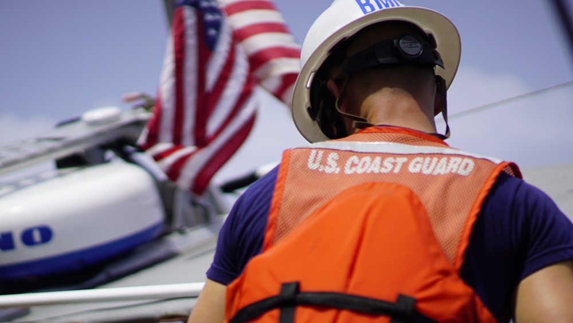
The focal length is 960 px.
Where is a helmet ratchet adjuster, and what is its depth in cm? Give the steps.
Pixel: (394, 54)
Endpoints: (342, 63), (436, 51)
Span in the image = sqrt((436 - 342)**2 + (63 - 51)**2) = 95 px
Real span ~ 14.9 cm
Depth = focal length * real span / span in the image = 960 * 14.9 / 95 = 150.6 cm
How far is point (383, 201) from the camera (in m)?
1.324
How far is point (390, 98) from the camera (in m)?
1.508
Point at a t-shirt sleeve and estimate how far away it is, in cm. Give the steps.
Pixel: (242, 231)
Endpoints: (218, 282), (275, 168)
Span in the image = sqrt((275 - 218)**2 + (282 - 168)**2) = 127 px
Real span ~ 19.5 cm
Depth = focal length * real span / span in the image = 960 * 19.5 / 127 = 147.4 cm
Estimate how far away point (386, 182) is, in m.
1.371
